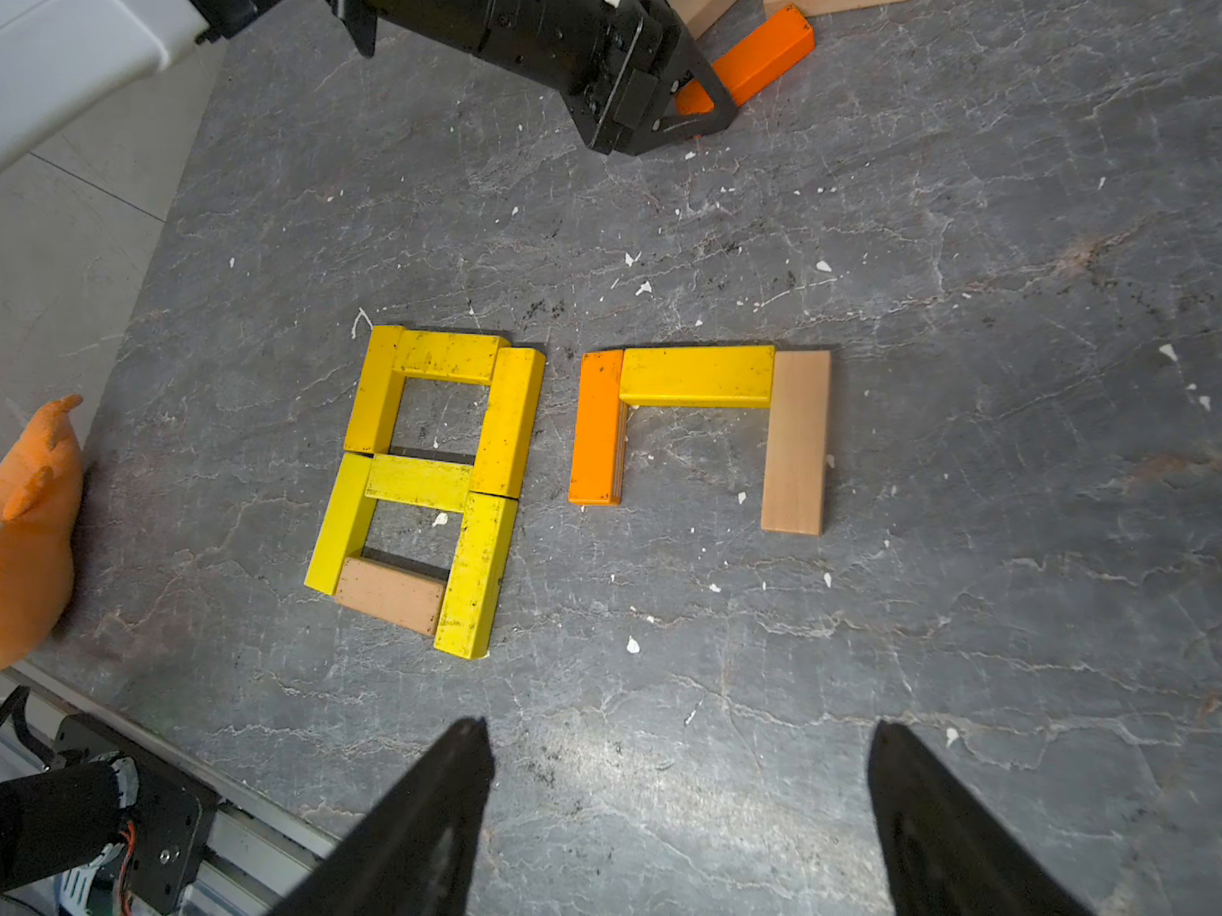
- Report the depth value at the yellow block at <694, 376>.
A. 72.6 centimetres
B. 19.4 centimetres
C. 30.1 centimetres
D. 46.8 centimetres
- C
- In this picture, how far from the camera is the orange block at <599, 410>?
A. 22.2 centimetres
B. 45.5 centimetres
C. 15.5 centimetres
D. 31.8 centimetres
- D
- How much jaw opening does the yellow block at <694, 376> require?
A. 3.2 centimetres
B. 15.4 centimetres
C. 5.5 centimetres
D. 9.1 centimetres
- A
